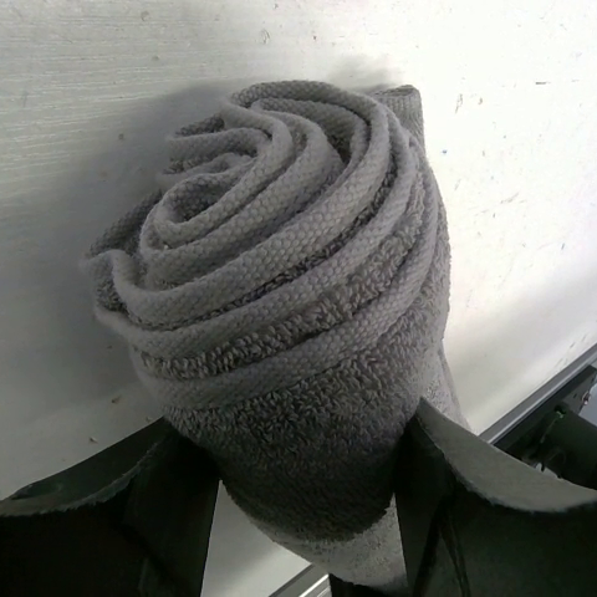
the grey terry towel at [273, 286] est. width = 2.5 inches
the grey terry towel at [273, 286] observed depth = 3.2 inches
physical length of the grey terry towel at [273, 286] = 4.5 inches
